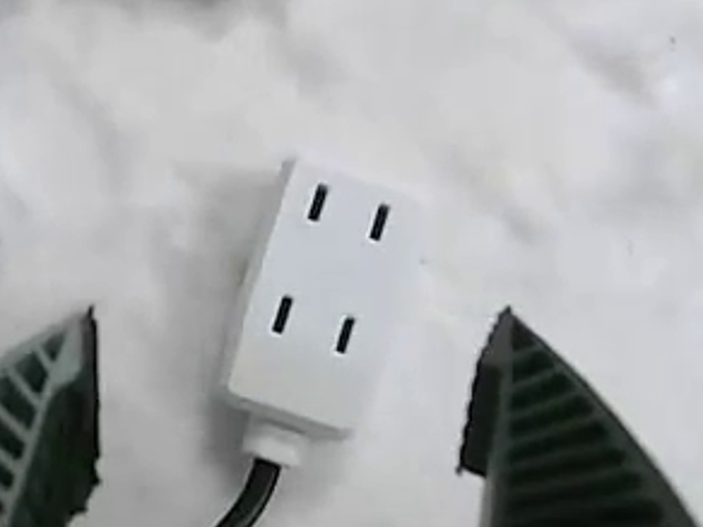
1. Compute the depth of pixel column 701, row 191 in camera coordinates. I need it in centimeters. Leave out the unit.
20
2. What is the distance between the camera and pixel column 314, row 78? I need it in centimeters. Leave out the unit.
20
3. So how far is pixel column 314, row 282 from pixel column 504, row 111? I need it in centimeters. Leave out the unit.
5
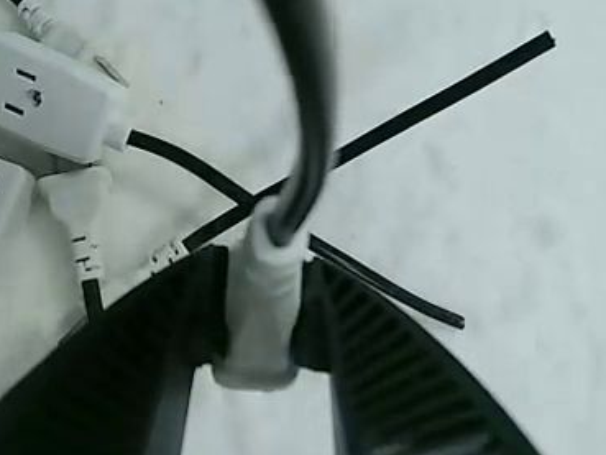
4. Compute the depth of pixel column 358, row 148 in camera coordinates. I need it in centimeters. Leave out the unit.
27
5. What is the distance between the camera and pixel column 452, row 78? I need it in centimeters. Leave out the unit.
28
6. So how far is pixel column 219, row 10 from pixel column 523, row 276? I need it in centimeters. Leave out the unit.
15
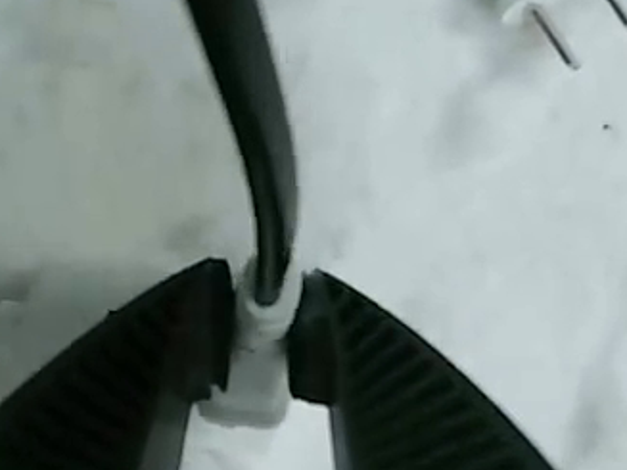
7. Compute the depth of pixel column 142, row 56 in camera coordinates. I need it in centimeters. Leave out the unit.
18
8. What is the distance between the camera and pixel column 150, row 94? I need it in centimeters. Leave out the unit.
18
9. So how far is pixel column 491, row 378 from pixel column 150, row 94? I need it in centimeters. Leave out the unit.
9
